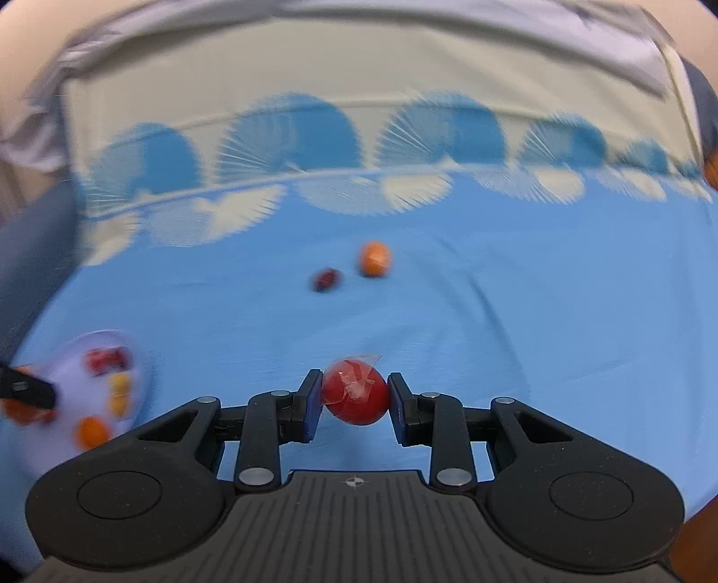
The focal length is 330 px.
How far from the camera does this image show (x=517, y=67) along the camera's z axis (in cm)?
50.1

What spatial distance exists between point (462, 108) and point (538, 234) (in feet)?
1.017

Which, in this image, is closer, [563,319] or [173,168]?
[563,319]

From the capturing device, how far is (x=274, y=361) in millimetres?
303

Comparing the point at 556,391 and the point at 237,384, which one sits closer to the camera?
the point at 556,391

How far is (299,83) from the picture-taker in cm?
50.7

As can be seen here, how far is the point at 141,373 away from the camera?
27.1 centimetres

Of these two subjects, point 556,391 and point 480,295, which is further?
point 480,295

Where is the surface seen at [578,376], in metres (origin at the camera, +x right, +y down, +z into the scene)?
(0.196, 0.067, 0.245)

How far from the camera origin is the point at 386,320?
0.329 meters

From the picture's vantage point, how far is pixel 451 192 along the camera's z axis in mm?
530

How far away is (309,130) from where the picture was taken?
0.553m

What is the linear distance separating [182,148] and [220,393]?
0.494m

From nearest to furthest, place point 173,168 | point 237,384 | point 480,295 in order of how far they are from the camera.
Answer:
point 237,384
point 480,295
point 173,168

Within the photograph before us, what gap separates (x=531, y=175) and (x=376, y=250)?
42.9 cm

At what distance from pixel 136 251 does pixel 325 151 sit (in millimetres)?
393

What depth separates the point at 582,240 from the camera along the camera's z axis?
1.322 ft

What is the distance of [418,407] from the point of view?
0.336 feet

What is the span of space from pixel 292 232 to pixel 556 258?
370 millimetres

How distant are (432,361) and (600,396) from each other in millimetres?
159

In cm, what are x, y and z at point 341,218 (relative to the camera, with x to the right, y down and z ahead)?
(-2.4, -12.3, 49.4)

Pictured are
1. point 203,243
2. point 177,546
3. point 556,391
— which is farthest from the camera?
point 203,243

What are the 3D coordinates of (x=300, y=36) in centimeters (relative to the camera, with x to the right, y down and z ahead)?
(-10.1, -47.4, 46.0)
